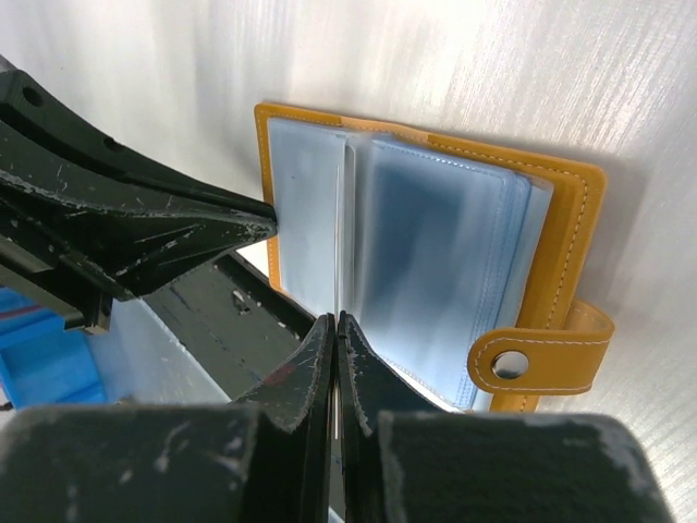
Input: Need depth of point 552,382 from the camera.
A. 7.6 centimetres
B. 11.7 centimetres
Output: B.
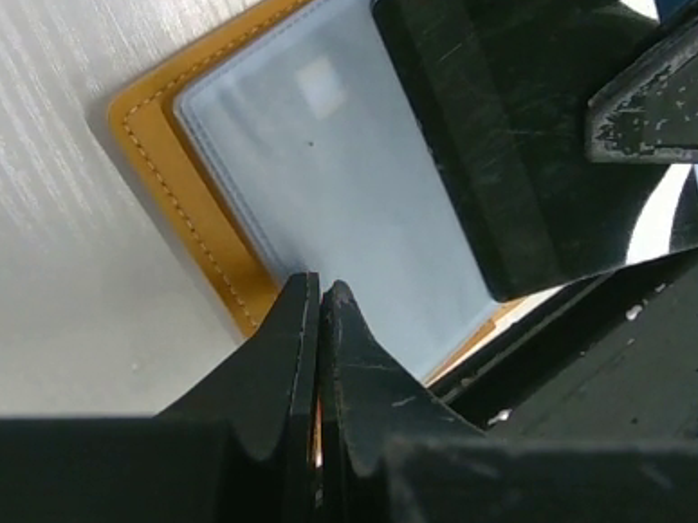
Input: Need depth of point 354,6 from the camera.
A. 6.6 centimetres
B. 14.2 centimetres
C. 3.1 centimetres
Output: B.
